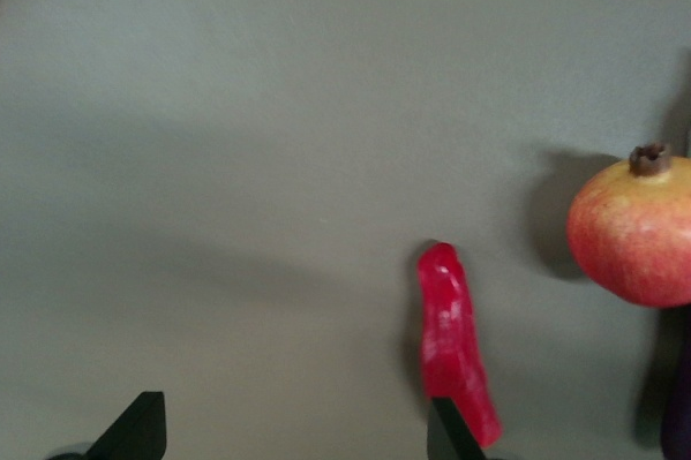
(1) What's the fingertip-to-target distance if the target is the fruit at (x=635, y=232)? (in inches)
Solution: 7.1 in
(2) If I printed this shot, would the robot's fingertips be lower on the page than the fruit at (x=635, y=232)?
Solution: yes
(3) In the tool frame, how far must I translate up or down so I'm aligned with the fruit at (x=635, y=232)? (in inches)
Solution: up: 2.7 in
